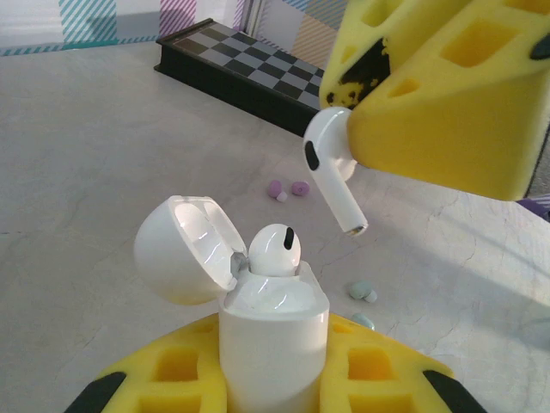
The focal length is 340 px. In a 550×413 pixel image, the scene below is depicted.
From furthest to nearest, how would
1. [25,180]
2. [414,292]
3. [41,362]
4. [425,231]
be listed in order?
[425,231], [414,292], [25,180], [41,362]

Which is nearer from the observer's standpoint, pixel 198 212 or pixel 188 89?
pixel 198 212

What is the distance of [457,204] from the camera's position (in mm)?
503

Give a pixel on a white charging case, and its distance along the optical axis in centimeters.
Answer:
(273,335), 5.4 centimeters

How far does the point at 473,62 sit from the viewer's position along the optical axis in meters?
0.068

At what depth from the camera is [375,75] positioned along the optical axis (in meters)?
0.086

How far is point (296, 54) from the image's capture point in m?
0.774

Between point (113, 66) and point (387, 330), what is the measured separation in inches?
19.07

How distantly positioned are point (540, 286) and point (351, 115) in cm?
49.1

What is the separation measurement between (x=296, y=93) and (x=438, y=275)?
0.313 m

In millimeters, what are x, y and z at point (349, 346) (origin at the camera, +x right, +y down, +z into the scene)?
(16, 28, 67)

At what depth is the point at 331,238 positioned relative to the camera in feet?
1.205

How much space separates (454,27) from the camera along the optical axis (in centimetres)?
6.8

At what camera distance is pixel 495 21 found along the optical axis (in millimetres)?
63

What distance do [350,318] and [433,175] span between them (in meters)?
0.251

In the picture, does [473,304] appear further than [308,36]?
No

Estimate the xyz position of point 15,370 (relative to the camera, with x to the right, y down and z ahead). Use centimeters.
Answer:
(-15.4, 9.8, 20.2)

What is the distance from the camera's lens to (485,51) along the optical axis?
66 millimetres
